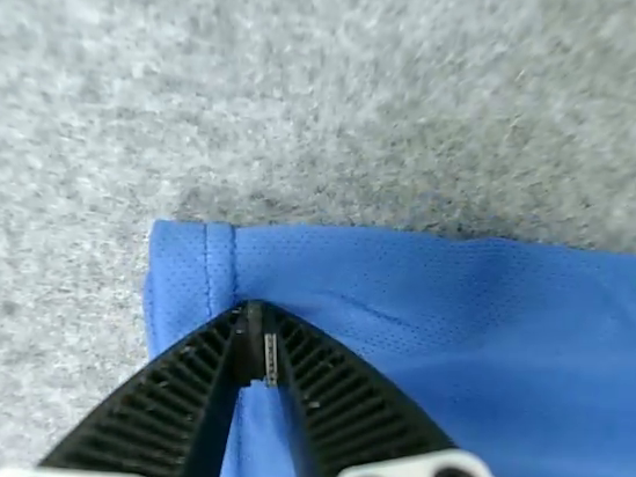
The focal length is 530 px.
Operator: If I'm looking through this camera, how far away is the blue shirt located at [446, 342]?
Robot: Around 12.7 centimeters
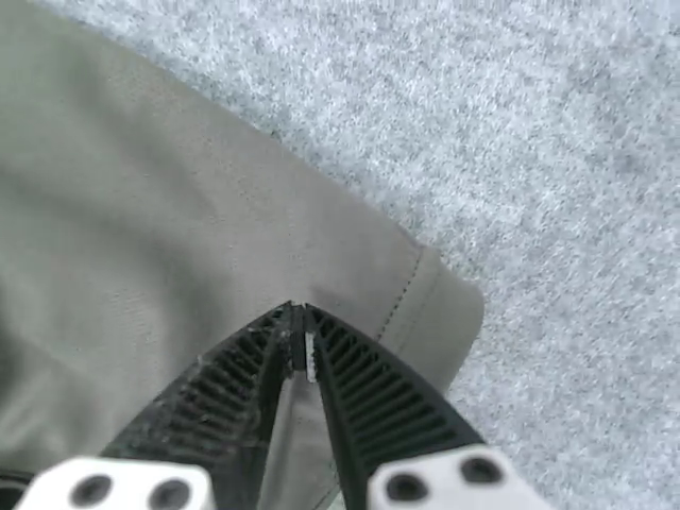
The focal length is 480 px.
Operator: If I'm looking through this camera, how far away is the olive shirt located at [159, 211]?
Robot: Around 14.3 centimeters
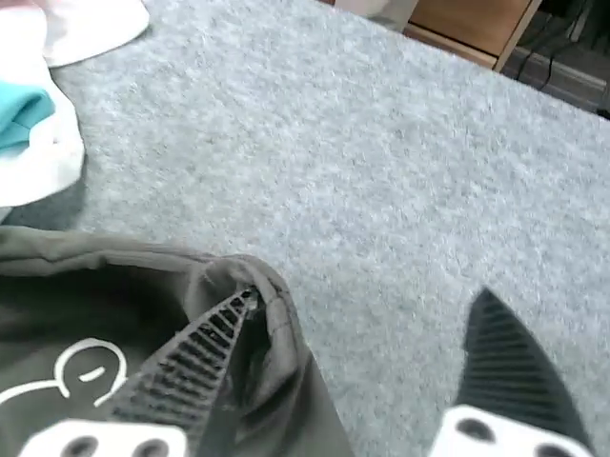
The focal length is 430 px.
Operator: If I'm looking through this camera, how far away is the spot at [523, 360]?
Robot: Around 9.5 centimeters
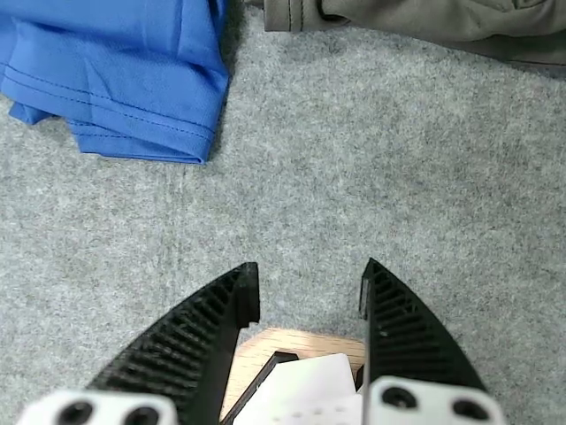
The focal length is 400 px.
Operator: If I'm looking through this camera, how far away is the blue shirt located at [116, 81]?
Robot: Around 21.2 centimeters
